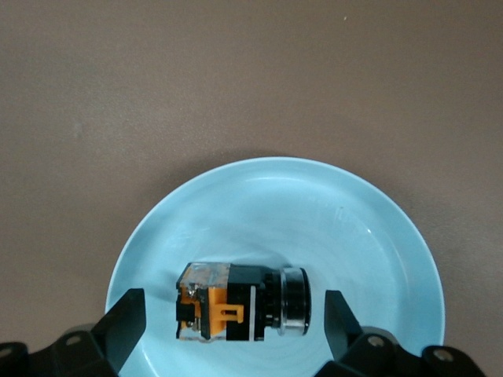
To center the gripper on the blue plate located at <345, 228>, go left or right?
right
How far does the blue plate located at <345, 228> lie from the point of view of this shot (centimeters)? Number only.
17.6
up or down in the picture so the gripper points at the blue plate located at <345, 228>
up
